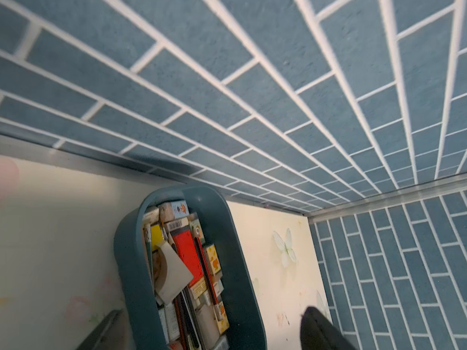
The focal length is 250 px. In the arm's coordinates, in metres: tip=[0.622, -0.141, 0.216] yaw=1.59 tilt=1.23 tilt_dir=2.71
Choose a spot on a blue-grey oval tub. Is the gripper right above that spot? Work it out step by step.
Blue-grey oval tub: at (134, 279)
Going straight down, the gripper lands at: (25, 324)
Offset right in the image ≈ 0.069 m
Offset up in the image ≈ 0.036 m
Image right, in the arm's axes = (cos(yaw), sin(yaw)) = (cos(1.59), sin(1.59)) = (-0.019, 1.000)
Image up, in the arm's axes = (-sin(yaw), cos(yaw)) = (-1.000, -0.019)
Move = offset right × image right + offset up × image up = 0.069 × (-0.019, 1.000) + 0.036 × (-1.000, -0.019) = (-0.037, 0.068) m
Goal = tip + move = (0.622, -0.141) + (-0.037, 0.068) = (0.585, -0.073) m
Length of the move = √((-0.037)² + 0.068²) = 0.077 m
Lined up (within 0.02 m)? 0.077 ≥ 0.02, so no
